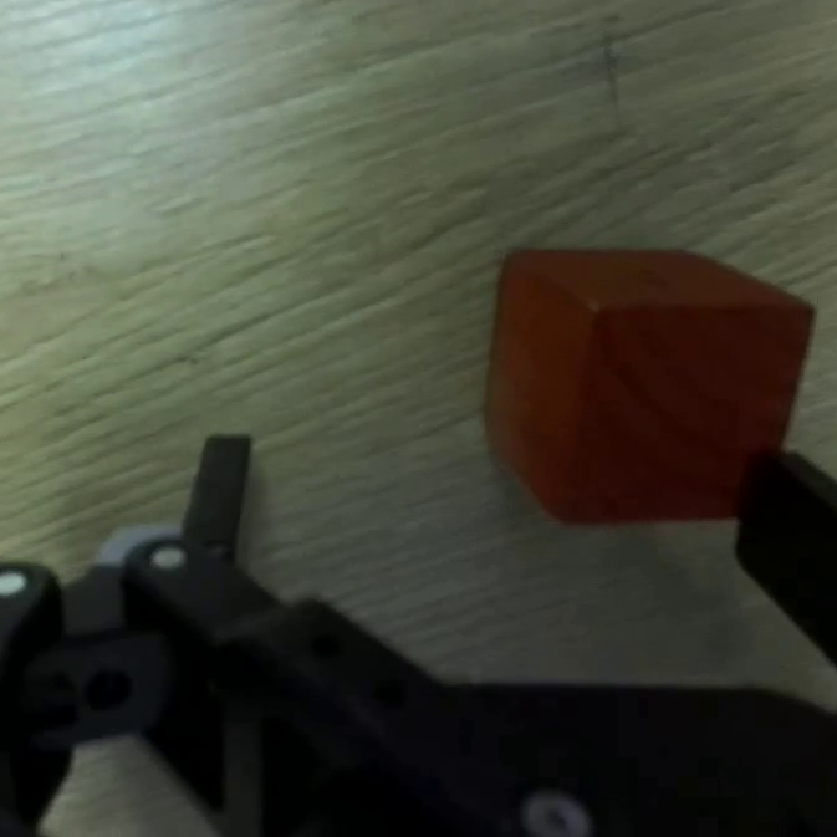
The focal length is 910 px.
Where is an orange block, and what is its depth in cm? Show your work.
Position in the image: (651, 347)
Edge pixels: (488, 385), (796, 388)
Apparent size = √((796 − 488)² + (388 − 385)²) = 308 px
Physical size ≈ 5.3 cm
Distance from the camera = focal length × physical size / apparent size = 910 × 5.3 / 308 = 15.7 cm
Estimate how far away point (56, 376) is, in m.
0.17
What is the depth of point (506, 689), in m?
0.10
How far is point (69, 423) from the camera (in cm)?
17.4
